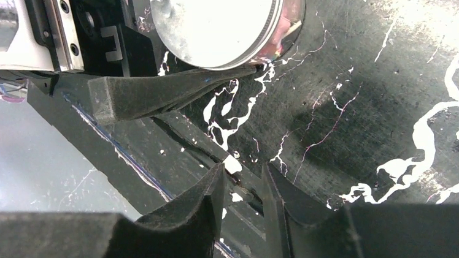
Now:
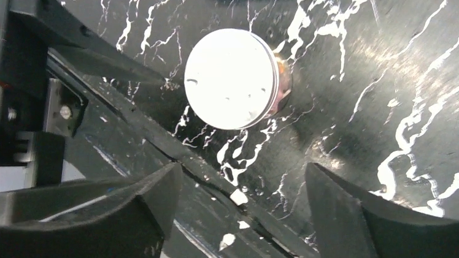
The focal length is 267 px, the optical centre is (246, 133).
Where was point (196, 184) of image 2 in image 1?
[182, 148]
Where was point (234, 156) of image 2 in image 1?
[223, 113]
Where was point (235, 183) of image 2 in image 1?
[225, 147]
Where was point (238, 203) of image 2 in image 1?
[231, 172]
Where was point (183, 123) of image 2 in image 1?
[163, 73]
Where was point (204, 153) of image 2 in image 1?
[188, 110]
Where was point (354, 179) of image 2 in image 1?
[377, 141]
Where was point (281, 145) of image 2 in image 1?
[281, 97]
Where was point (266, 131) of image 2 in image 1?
[262, 79]
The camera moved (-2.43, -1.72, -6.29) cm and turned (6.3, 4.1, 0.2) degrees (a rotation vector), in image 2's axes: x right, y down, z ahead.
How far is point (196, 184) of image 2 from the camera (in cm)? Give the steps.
Match in image 1: (182, 148)
Lens distortion: small
Corrected for the turn = (182, 148) rotated by (-6.3, -4.1, -0.2) degrees = (161, 179)
Disparity in x = 161 - 196 = -35 px
Pixels from centre = 161 - 246 = -85 px
Depth = (focal length * move right - pixels from centre * move ahead) / disparity = (267 * (-2.43) - (-85) * (-6.29)) / (-35) = (-648.81 - 534.65) / (-35) = -1183.46 / (-35) = 33.8 cm
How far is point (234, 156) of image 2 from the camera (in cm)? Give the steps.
Match in image 1: (223, 113)
Lens distortion: small
Corrected for the turn = (223, 113) rotated by (-6.3, -4.1, -0.2) degrees = (204, 142)
Disparity in x = 204 - 234 = -30 px
Pixels from centre = 204 - 246 = -42 px
Depth = (focal length * move right - pixels from centre * move ahead) / disparity = (267 * (-2.43) - (-42) * (-6.29)) / (-30) = (-648.81 - 264.18) / (-30) = -912.99 / (-30) = 30.4 cm
